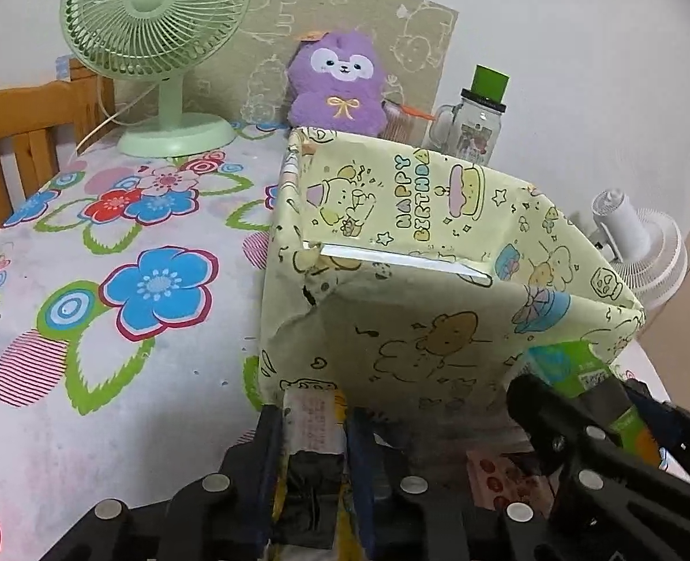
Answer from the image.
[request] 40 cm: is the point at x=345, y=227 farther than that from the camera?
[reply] Nope.
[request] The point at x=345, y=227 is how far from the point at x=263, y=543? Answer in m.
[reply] Around 0.219 m.
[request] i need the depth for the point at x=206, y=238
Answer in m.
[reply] Around 0.266 m.
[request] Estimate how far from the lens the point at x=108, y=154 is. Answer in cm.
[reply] Around 38.0 cm.
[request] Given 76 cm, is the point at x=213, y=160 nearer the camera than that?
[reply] Yep.
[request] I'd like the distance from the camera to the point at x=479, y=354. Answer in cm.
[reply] Around 13.2 cm.
